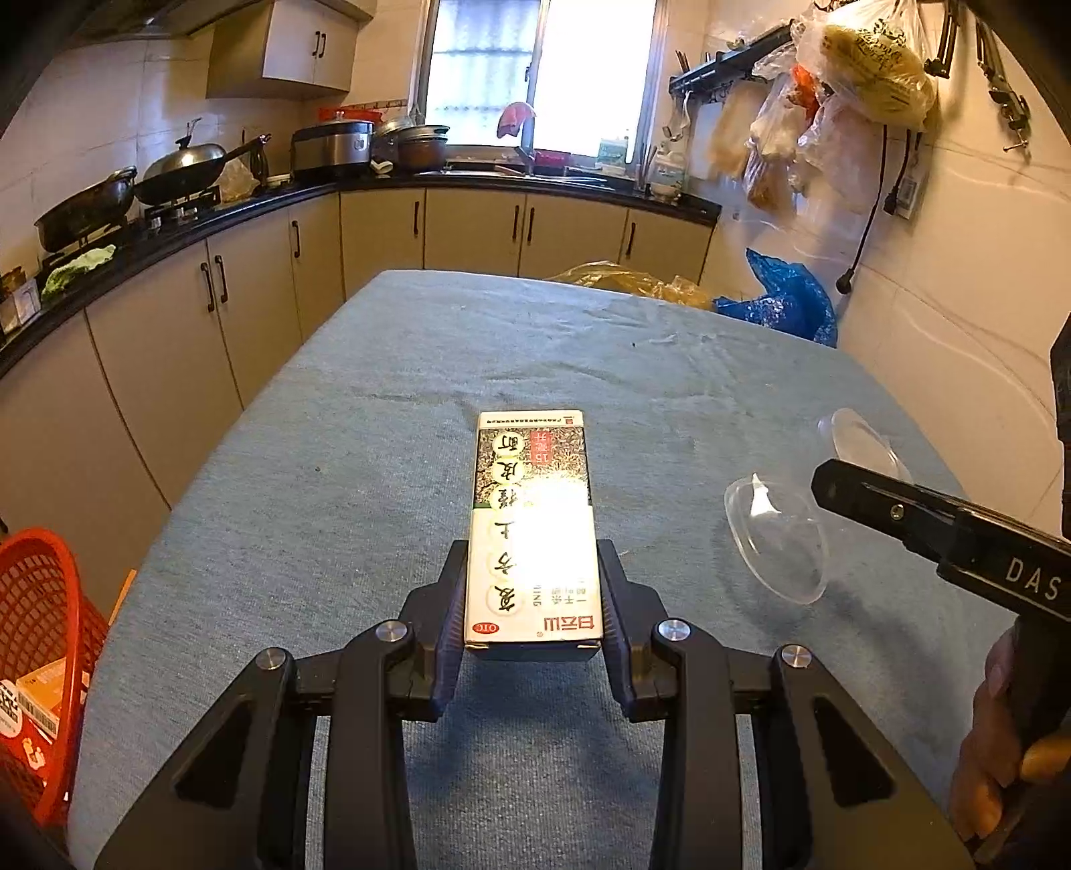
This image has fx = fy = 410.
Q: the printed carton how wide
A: About 3.5 cm across.
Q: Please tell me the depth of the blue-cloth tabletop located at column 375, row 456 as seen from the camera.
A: Its depth is about 21.6 cm.
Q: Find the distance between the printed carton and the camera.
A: Estimated at 11.1 cm.
